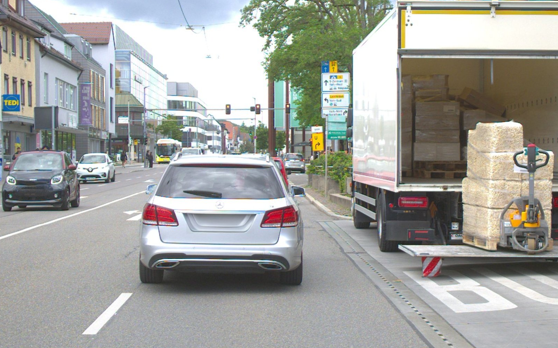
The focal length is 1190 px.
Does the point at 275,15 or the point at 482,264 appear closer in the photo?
the point at 482,264

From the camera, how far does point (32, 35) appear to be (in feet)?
229

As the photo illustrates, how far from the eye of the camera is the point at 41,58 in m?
72.3

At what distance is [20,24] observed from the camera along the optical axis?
66625mm

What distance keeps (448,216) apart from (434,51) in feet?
8.45

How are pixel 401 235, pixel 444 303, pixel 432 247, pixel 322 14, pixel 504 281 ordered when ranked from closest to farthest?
pixel 444 303 < pixel 504 281 < pixel 432 247 < pixel 401 235 < pixel 322 14

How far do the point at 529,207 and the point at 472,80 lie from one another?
9.03m

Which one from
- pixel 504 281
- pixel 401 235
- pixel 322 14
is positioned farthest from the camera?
pixel 322 14

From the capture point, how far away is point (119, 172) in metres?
61.3

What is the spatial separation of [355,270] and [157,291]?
353 centimetres

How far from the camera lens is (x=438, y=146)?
2060 centimetres

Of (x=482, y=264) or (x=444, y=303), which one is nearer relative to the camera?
(x=444, y=303)

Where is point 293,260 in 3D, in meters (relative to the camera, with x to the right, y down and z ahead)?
(0.15, 0.88, 12.25)

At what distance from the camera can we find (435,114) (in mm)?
20590

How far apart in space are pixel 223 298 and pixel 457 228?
500 cm

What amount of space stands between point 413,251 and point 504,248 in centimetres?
140

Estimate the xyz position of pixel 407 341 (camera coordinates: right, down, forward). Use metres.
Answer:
(1.05, 1.36, 9.75)

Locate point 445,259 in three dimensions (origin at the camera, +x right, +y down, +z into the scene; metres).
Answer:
(2.00, 1.02, 14.36)

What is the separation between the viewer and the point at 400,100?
1659cm

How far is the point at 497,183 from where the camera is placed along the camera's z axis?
572 inches

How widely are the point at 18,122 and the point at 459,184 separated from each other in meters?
50.8

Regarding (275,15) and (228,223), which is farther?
(275,15)

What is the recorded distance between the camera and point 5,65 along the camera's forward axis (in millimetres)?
62057
